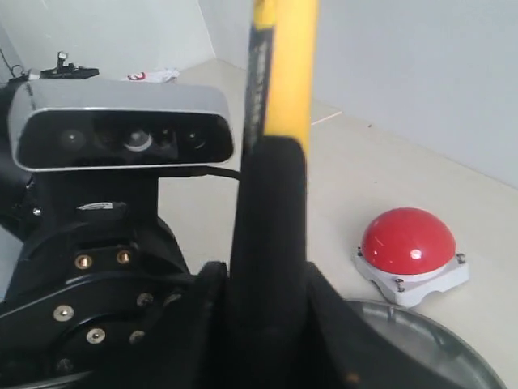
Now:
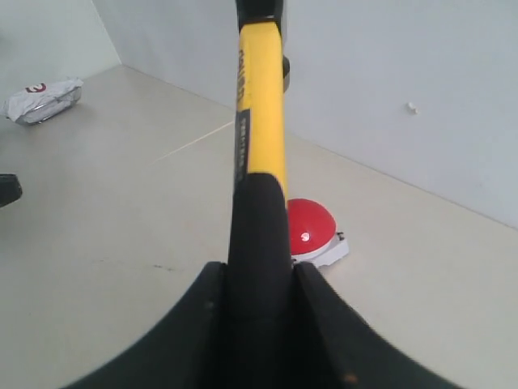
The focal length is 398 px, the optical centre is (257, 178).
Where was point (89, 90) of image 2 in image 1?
[184, 80]
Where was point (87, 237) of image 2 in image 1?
[170, 222]
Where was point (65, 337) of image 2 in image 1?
hidden
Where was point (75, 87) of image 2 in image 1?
[172, 78]
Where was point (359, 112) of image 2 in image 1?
[490, 112]
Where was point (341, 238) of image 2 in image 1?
[460, 261]
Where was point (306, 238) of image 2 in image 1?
[416, 256]
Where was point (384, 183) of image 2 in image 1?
[515, 200]
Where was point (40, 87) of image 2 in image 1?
[141, 75]
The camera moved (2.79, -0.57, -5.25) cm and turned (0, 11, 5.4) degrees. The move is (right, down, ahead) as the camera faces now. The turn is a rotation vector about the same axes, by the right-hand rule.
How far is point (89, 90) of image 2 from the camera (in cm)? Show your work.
In image 1: (184, 80)
Lens distortion: small
Corrected for the turn = (184, 80) rotated by (0, -11, -5.4) degrees = (91, 86)
Parallax in y = 86 − 90 = -4 px, too small to triangulate
Depth by eye ≈ 167.1 cm
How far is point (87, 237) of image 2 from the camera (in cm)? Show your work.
In image 1: (170, 222)
Lens distortion: small
Corrected for the turn = (170, 222) rotated by (0, -11, -5.4) degrees = (90, 237)
Parallax in x = 90 − 87 = 3 px, too small to triangulate
Depth by eye ≈ 71.5 cm
